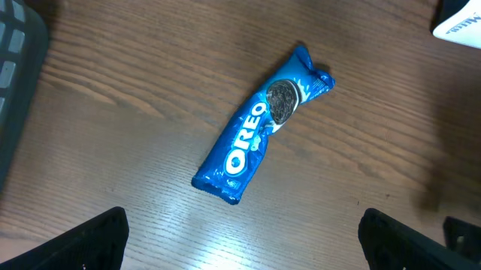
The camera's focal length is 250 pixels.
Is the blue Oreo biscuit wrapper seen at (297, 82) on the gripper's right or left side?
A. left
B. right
B
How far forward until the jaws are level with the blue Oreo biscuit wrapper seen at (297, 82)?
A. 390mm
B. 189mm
B
